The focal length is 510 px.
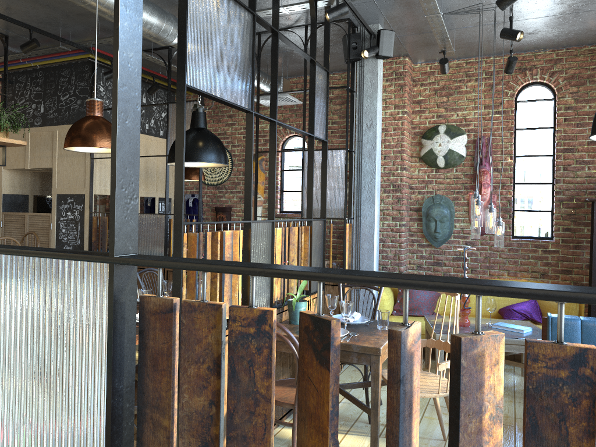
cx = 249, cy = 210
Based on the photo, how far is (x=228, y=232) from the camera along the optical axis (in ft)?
9.52

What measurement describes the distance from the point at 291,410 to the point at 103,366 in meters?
3.29

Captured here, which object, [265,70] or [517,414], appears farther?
[265,70]

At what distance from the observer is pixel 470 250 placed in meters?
4.44

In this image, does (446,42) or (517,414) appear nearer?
(517,414)

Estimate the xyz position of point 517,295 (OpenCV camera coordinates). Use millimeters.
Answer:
(257, 81, 490)

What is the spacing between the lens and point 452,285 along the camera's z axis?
20.3 inches

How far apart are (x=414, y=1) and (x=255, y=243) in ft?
8.99

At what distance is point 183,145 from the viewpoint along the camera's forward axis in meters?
2.45

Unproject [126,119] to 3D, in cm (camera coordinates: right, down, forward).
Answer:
(-18, -13, 73)

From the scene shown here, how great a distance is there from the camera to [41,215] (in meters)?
6.71

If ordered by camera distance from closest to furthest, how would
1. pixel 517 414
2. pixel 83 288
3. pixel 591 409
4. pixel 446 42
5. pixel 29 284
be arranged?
1. pixel 591 409
2. pixel 83 288
3. pixel 29 284
4. pixel 517 414
5. pixel 446 42

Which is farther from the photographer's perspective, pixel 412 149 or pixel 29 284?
pixel 412 149

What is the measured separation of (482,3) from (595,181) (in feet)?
7.97

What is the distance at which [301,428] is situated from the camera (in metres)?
0.62

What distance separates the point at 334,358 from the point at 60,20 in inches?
209

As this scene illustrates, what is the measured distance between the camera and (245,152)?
3119 millimetres

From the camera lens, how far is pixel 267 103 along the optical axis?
6638mm

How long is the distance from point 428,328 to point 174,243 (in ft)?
10.4

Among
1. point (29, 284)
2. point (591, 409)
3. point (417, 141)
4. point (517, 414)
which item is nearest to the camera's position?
point (591, 409)

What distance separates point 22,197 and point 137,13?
24.0 feet

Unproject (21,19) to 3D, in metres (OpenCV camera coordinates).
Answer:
(-2.25, -1.88, 5.05)

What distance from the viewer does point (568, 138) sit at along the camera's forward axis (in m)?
5.55
